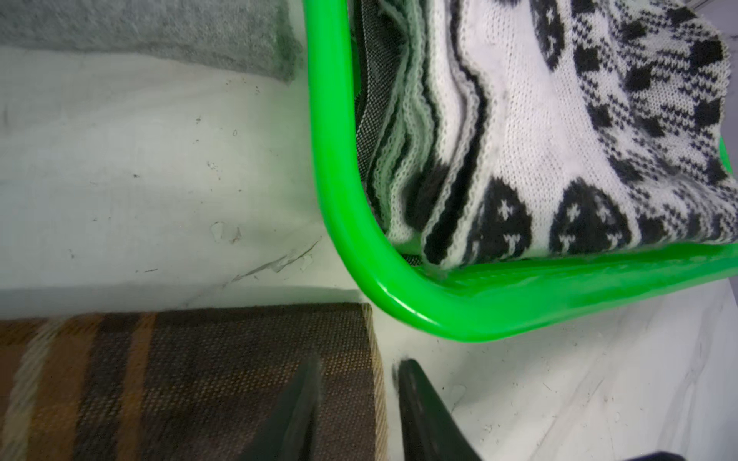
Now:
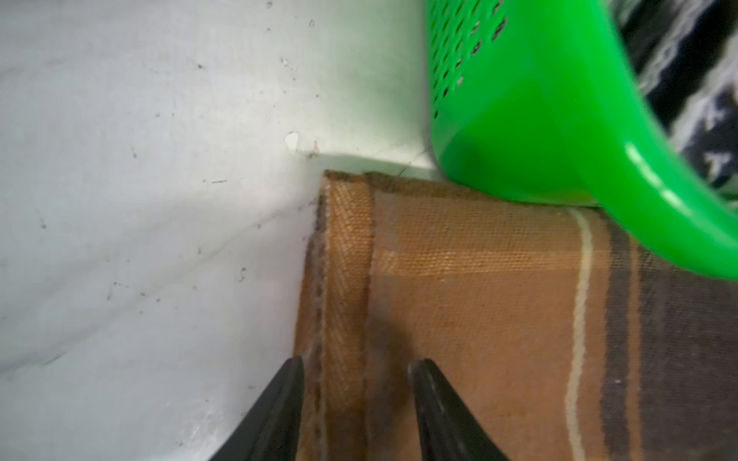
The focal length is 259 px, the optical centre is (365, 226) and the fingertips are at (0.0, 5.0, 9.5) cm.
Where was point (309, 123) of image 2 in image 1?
[232, 213]
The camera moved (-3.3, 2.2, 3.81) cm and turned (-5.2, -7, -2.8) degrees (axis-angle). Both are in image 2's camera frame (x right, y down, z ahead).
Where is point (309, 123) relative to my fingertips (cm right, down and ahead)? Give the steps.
Match in image 1: (232, 213)
Lens distortion: small, but non-square pixels can throw off triangulation
Estimated depth ≈ 12.8 cm
Right of the camera ≈ -2.8 cm
Down from the camera ≈ -4.8 cm
From the fingertips = (right, down, depth) - fingertips = (-2.8, -4.8, 12.8) - (0.0, 5.0, 9.5) = (-2.8, -9.8, 3.3) cm
Between the fingers? no
